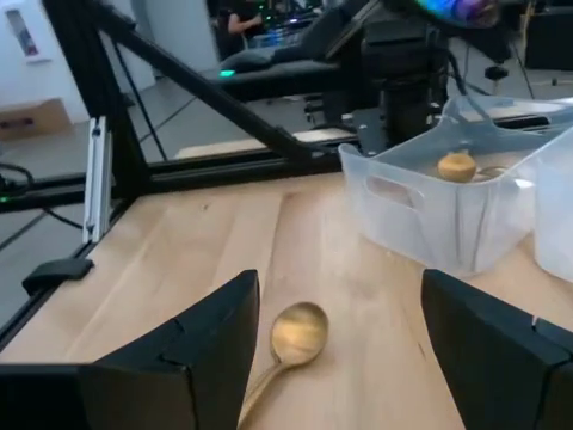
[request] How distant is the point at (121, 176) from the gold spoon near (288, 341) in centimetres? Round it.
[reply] 37 centimetres.
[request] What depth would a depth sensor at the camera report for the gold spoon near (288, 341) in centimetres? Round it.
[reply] 24 centimetres.
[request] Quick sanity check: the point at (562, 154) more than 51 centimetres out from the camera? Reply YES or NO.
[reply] NO.
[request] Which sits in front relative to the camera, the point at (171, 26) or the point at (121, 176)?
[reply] The point at (121, 176).
